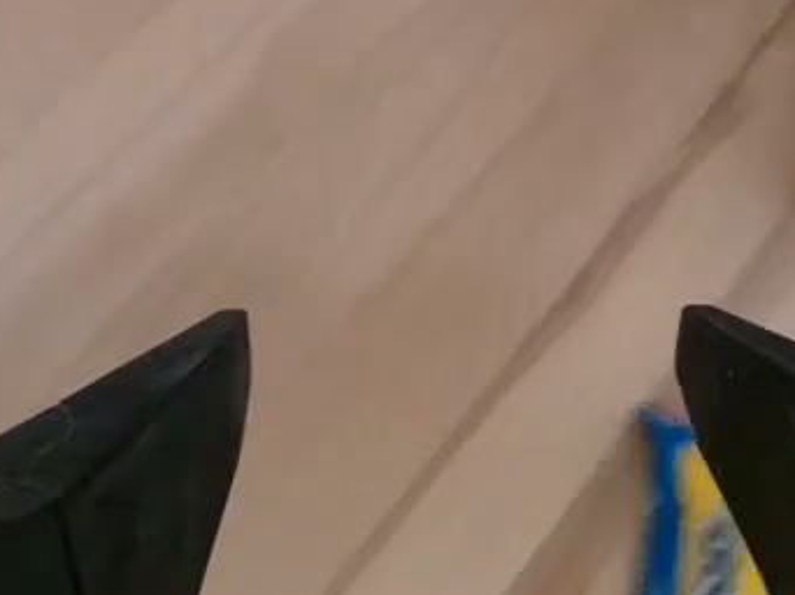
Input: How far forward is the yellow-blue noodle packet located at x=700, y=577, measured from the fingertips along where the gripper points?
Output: 7.7cm
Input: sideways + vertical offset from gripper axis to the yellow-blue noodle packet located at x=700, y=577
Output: right 8.0cm, then down 12.2cm
